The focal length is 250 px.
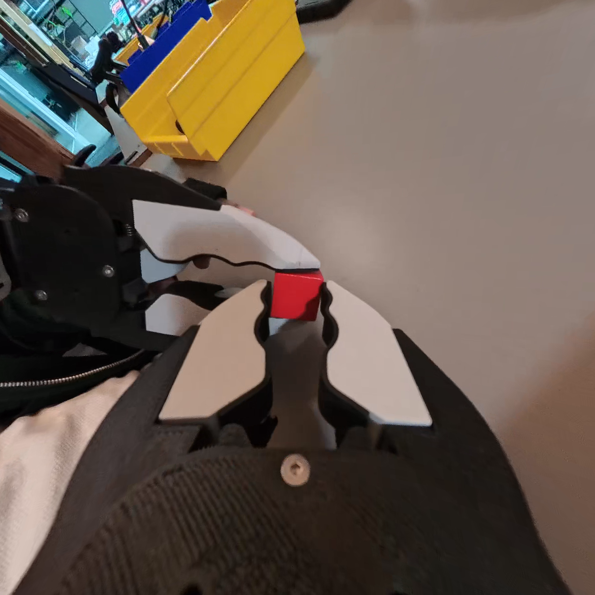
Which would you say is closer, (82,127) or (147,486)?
(147,486)

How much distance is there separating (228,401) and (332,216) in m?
0.208

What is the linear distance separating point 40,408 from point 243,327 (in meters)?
0.277

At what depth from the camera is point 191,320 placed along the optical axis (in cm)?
14.0

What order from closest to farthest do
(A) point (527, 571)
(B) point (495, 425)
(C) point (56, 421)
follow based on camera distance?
(A) point (527, 571) → (B) point (495, 425) → (C) point (56, 421)

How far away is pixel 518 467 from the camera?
0.379ft

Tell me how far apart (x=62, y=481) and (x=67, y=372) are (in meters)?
0.140

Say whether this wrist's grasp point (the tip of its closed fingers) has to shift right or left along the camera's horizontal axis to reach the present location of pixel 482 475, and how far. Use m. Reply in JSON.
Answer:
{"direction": "right", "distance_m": 0.040}

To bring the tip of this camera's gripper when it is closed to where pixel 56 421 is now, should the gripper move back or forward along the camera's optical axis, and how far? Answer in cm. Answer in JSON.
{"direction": "forward", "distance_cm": 5.8}

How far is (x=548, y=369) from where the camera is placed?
0.411 feet

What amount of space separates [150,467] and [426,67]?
40.2 centimetres

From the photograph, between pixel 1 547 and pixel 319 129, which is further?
pixel 319 129

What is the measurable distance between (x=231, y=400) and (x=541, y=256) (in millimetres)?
189

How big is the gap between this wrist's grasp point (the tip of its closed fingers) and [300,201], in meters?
0.158

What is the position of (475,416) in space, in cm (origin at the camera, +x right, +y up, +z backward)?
(4.7, -3.1, -6.5)

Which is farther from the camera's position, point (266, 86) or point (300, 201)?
point (266, 86)

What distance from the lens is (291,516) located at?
0.044m

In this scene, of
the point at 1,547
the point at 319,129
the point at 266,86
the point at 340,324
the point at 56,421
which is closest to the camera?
the point at 340,324

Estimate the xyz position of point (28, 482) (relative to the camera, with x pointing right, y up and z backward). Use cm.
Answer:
(-18.4, -12.7, -17.1)

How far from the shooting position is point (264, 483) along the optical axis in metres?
0.048

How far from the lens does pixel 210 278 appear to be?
0.285 metres

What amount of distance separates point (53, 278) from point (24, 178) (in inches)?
1.82

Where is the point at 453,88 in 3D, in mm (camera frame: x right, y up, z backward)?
(150, 202, -241)

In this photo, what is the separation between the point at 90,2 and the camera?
4.005m

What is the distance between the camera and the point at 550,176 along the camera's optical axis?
0.544ft

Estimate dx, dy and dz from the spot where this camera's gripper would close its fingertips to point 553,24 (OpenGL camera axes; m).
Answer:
(0.225, 0.233, -0.074)

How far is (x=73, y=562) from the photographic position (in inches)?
1.54
